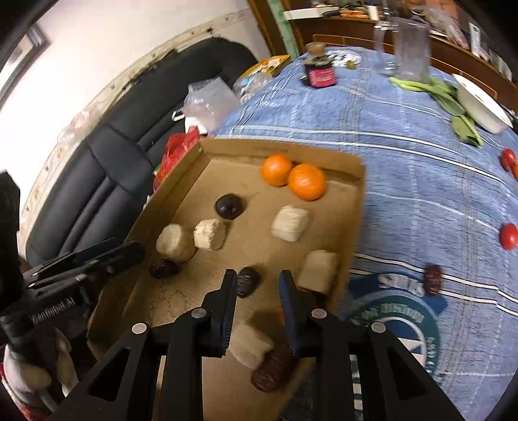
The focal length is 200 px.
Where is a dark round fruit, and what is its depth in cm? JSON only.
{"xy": [228, 206], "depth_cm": 18.9}
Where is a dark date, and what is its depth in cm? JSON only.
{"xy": [248, 281], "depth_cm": 15.4}
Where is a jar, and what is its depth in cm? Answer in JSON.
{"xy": [319, 72], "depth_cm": 26.0}
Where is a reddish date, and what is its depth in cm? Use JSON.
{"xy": [163, 268], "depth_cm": 17.7}
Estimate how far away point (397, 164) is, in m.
0.176
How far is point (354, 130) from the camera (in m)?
0.197
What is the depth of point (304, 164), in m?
0.177
